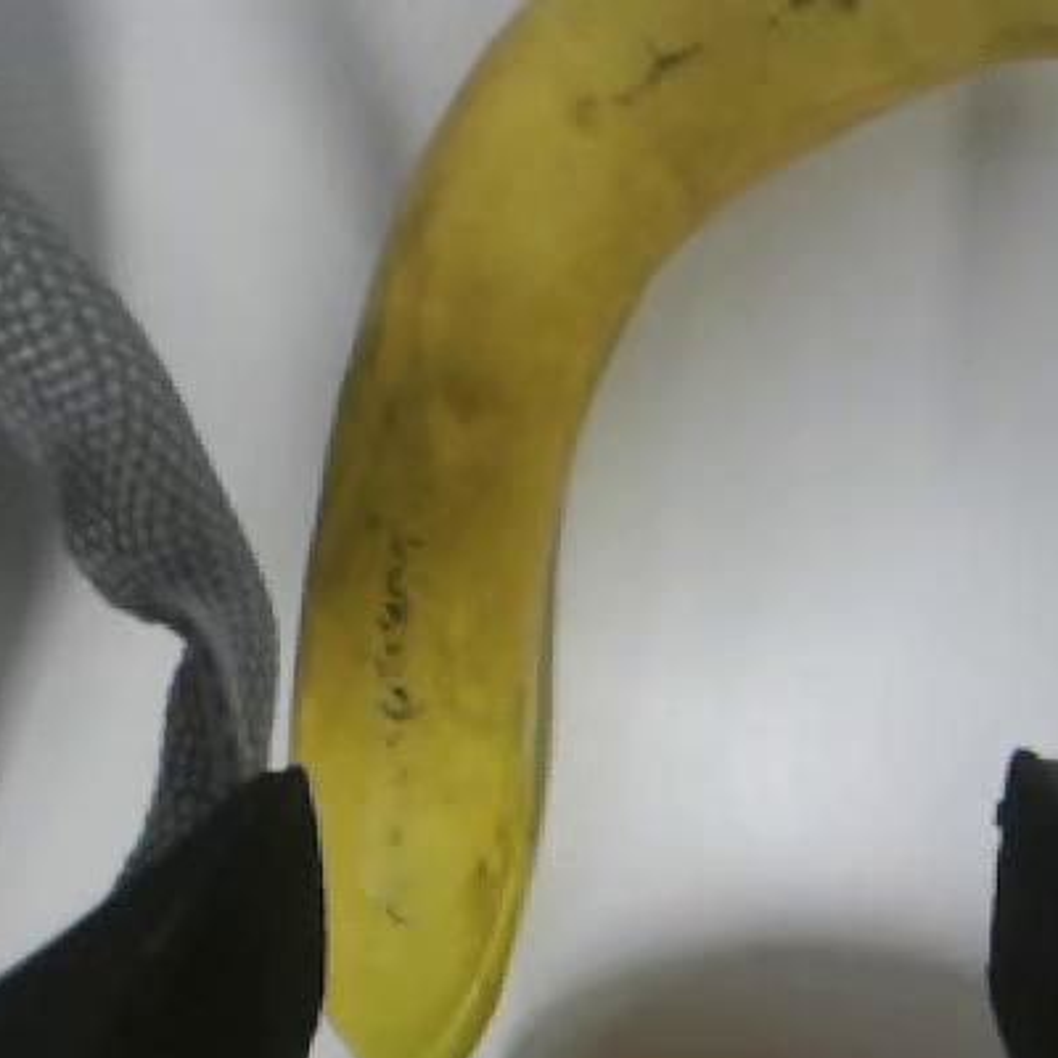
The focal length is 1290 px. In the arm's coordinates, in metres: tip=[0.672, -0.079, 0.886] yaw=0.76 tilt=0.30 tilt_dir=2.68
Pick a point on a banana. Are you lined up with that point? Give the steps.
Banana: pixel (480, 501)
Going straight down, the gripper lands at: (702, 664)
Offset right in the image ≈ -0.028 m
Offset up in the image ≈ 0.029 m
Image right, in the arm's axes = (cos(yaw), sin(yaw)) = (cos(0.76), sin(0.76)) = (0.725, 0.689)
Image up, in the arm's axes = (-sin(yaw), cos(yaw)) = (-0.689, 0.725)
Move = offset right × image right + offset up × image up = -0.028 × (0.725, 0.689) + 0.029 × (-0.689, 0.725) = (-0.040, 0.002) m
Target = tip + move = (0.672, -0.079) + (-0.040, 0.002) = (0.632, -0.077) m
Length of the move = √((-0.040)² + 0.002²) = 0.040 m
Lined up (within 0.02 m)? 0.040 ≥ 0.02, so no
